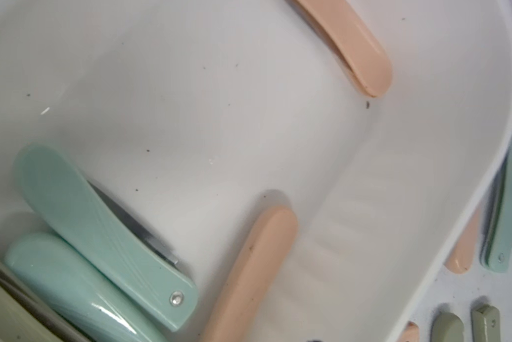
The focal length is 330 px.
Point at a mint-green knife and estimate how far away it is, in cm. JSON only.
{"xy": [59, 194], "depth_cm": 13.3}
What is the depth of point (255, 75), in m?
0.167
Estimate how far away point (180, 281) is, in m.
0.152
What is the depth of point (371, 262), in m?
0.155
